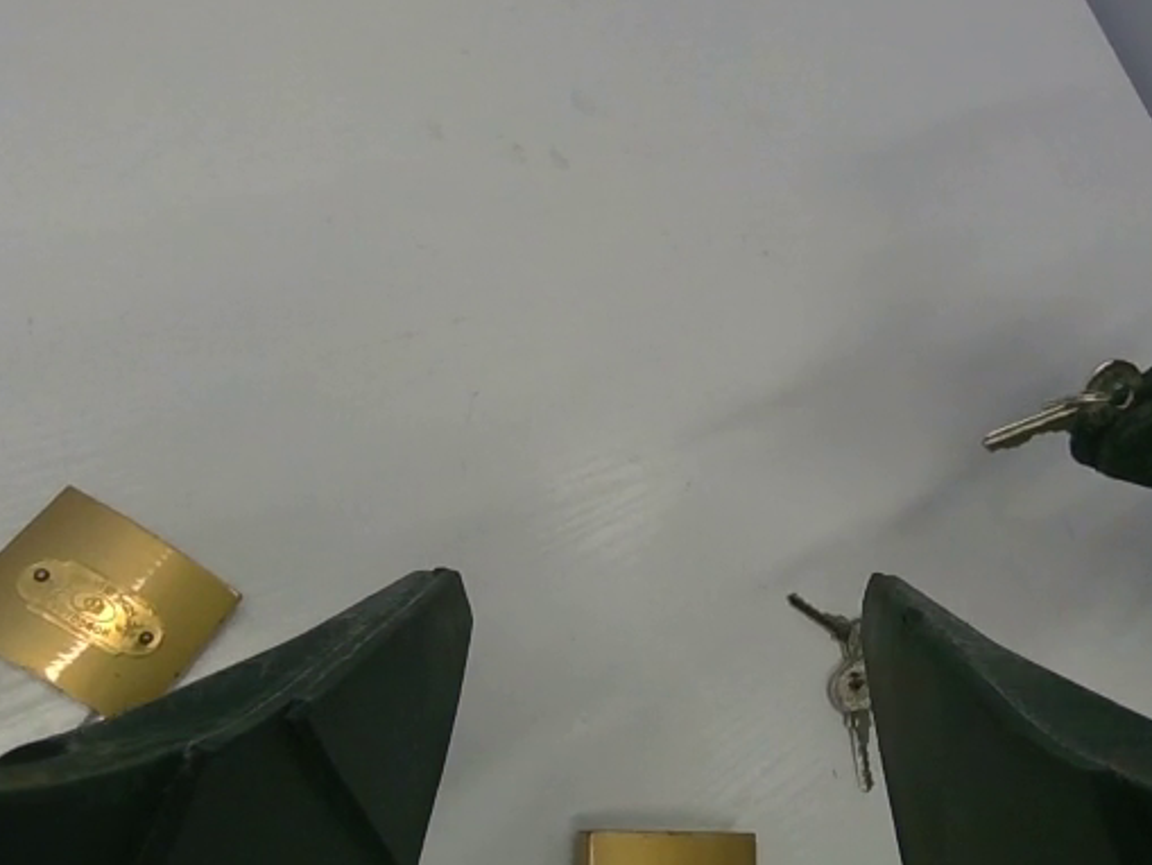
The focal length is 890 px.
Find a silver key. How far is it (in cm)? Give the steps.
Location: (1110, 395)
Edge pixels: (1014, 447), (1140, 371)
Apparent size = √((1140 - 1014)² + (447 - 371)²) = 147 px
Actual size ≈ 3.8 cm
Distance from the camera = focal length · actual size / apparent size = 890 · 3.8 / 147 = 23.0 cm
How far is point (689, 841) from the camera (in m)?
0.258
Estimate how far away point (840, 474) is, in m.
0.355
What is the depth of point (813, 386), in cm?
36.2
